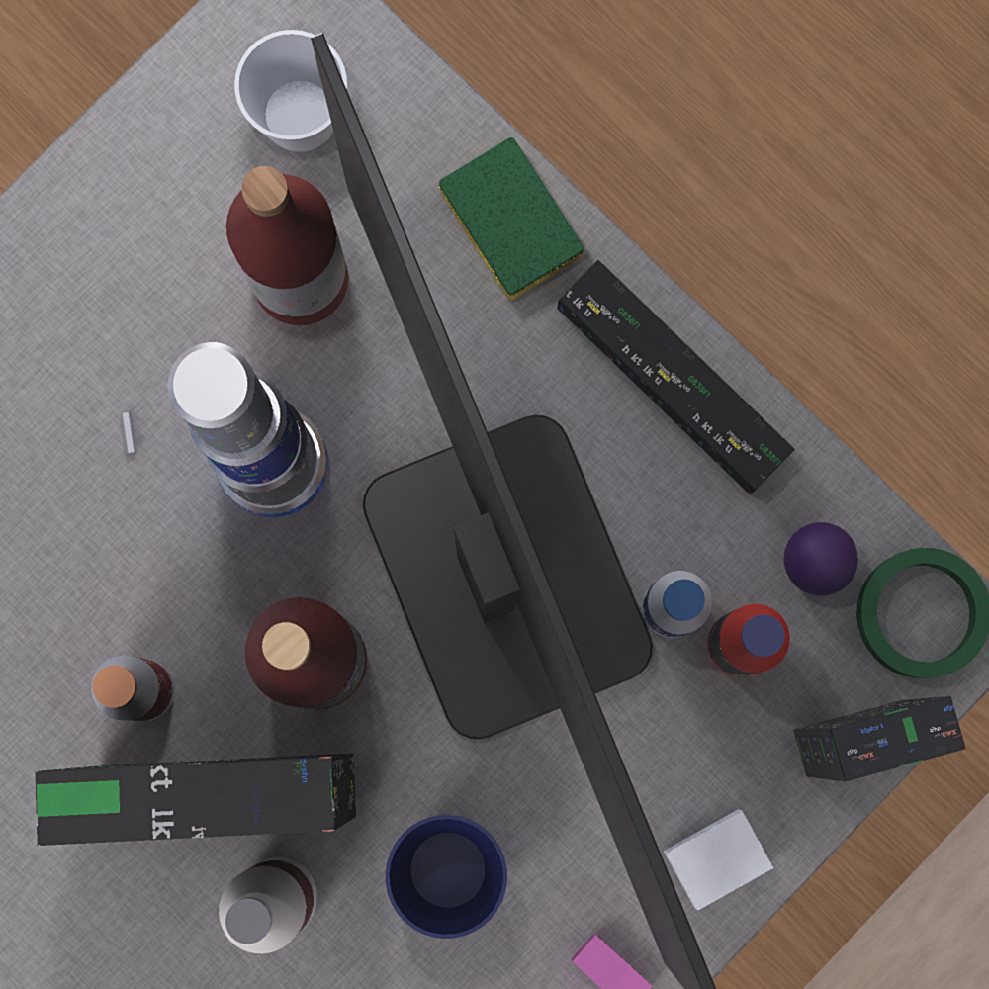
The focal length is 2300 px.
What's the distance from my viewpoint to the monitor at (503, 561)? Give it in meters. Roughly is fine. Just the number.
1.5
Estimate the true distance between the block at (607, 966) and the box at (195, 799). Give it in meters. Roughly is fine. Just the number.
0.4
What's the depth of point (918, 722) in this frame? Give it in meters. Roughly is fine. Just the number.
1.6
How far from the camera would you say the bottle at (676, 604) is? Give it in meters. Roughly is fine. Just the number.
1.7
